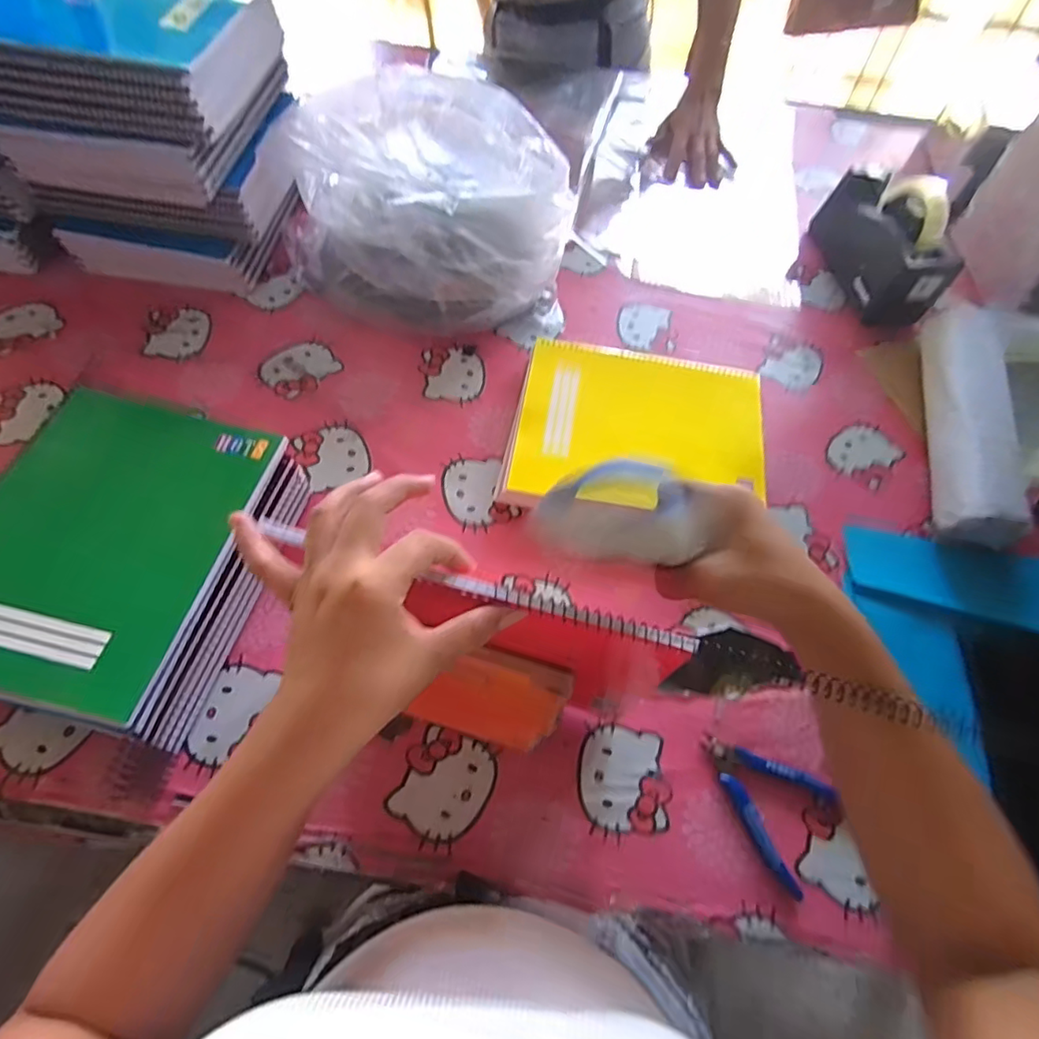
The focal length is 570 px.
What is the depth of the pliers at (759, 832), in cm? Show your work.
Edge pixels: (705, 748), (838, 801)
Physical size across the line of sight ≈ 11.2 cm
Size in pixels = √((838 − 705)² + (801 − 748)²) = 143 px
Depth = focal length × physical size ÷ size in pixels = 570 × 11.2 ÷ 143 = 44.6 cm
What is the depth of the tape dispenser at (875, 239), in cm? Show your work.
Edge pixels: (883, 177), (883, 328)
Physical size across the line of sight ≈ 19.0 cm
Size in pixels = 328 − 177 = 151 px
Depth = focal length × physical size ÷ size in pixels = 570 × 19.0 ÷ 151 = 71.7 cm
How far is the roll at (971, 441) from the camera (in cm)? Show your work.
Edge pixels: (979, 306), (978, 544)
Physical size across the line of sight ≈ 25.9 cm
Size in pixels = √((979 − 978)² + (544 − 306)²) = 238 px
Depth = focal length × physical size ÷ size in pixels = 570 × 25.9 ÷ 238 = 62.0 cm
